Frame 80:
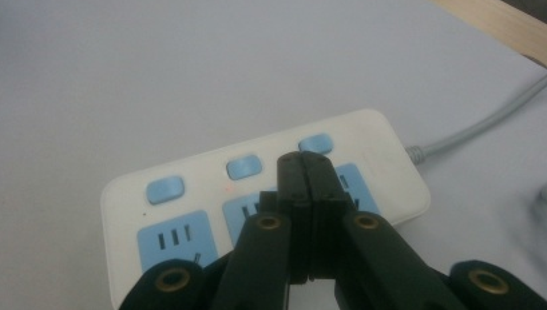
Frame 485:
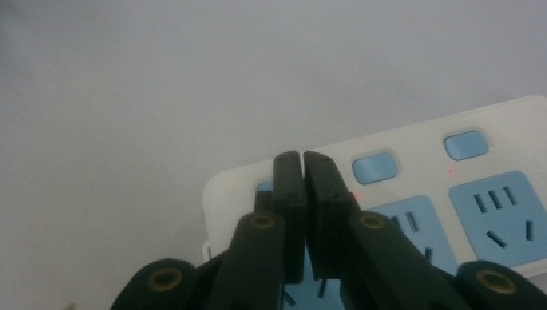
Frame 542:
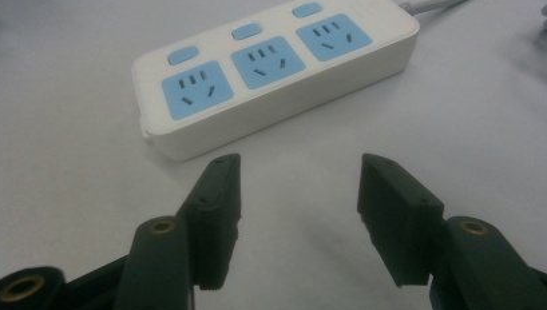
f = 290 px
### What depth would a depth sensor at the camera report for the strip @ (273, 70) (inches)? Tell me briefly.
About 6.3 in.

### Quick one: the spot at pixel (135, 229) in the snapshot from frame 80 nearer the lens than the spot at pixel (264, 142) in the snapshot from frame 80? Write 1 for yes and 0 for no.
1

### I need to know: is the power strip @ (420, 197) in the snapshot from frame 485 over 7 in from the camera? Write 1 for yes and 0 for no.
0

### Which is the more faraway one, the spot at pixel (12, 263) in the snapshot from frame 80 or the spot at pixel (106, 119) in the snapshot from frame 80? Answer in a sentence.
That would be the spot at pixel (106, 119) in the snapshot from frame 80.

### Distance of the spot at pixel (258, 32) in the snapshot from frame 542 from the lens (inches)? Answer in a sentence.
The depth is 7.1 in.

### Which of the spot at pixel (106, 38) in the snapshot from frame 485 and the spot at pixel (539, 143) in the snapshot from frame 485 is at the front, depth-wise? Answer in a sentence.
That's the spot at pixel (539, 143) in the snapshot from frame 485.

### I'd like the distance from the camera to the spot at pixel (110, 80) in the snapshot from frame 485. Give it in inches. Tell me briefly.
About 6.9 in from the camera.

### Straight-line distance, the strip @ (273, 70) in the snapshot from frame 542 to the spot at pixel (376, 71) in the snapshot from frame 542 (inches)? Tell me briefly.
Roughly 2.5 in in a straight line.

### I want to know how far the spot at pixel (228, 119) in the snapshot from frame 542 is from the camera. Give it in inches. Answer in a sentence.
It's about 6.1 in away.

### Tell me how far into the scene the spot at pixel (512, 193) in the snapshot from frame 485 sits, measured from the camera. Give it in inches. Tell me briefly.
Roughly 4.6 in from the viewpoint.

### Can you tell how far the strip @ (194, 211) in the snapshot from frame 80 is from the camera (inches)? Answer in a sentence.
It's roughly 5.7 in from the lens.

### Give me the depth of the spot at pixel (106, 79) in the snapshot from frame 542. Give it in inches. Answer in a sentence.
Its depth is about 8.4 in.

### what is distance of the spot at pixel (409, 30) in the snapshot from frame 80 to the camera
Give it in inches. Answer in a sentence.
Its depth is about 10.1 in.

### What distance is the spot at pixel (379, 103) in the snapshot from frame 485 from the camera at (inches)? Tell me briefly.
6.6 in from the camera.

